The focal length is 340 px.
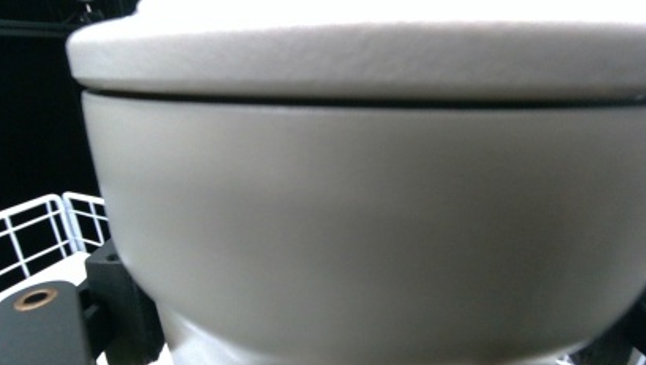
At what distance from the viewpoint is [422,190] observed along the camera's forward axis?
0.147ft

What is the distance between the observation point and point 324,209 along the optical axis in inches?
1.84

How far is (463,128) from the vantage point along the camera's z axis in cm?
4.2

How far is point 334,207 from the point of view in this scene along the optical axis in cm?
4.6

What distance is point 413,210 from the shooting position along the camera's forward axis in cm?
4.6

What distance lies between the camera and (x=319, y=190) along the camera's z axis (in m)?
0.046

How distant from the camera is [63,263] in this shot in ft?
0.864
